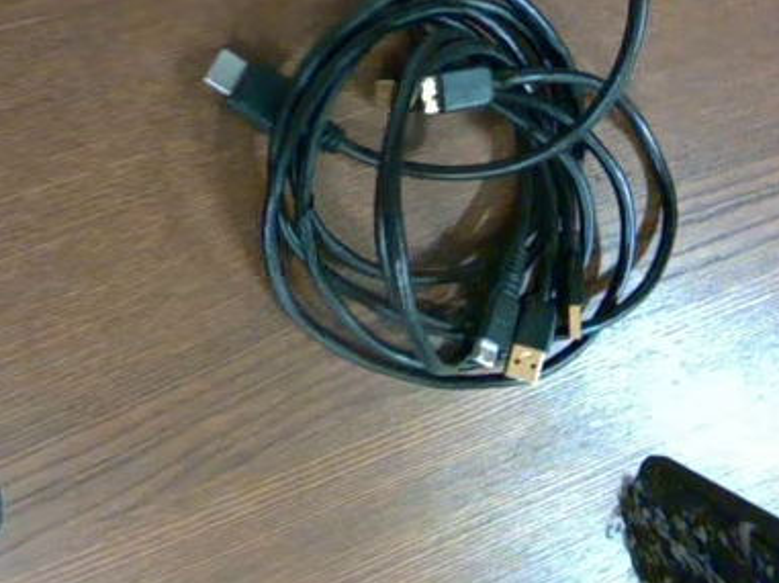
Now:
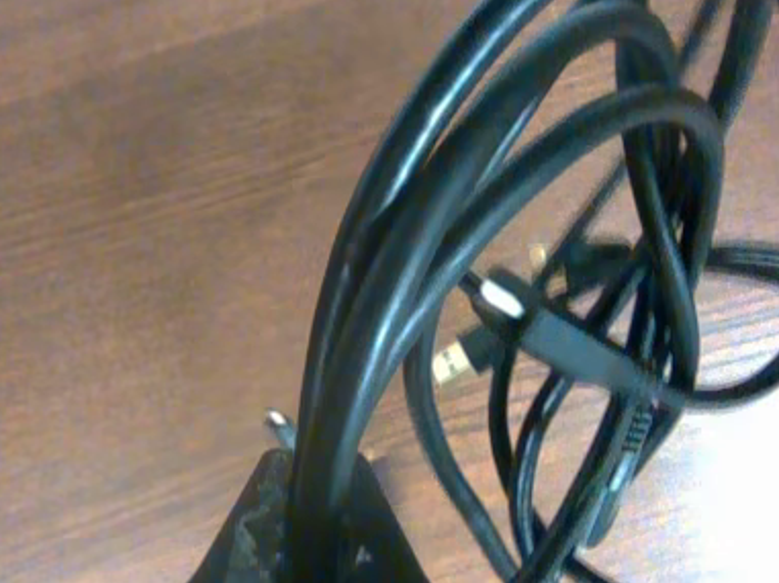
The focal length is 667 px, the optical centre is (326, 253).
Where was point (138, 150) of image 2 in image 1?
out of view
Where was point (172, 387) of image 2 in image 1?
[45, 293]
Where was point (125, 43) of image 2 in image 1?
out of view
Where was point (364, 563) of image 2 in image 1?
on the gripper
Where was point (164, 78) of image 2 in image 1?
out of view
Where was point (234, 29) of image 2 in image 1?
out of view
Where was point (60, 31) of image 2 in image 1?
out of view
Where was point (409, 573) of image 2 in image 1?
on the gripper
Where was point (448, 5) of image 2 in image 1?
out of view
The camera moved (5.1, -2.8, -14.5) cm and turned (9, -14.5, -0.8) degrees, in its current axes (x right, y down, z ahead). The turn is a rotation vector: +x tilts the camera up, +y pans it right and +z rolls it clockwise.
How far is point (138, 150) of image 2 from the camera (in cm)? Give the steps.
In image 1: out of view, so can't triangulate
Depth ≈ 39.5 cm
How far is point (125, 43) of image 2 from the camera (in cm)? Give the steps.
In image 1: out of view, so can't triangulate
Depth ≈ 40.2 cm
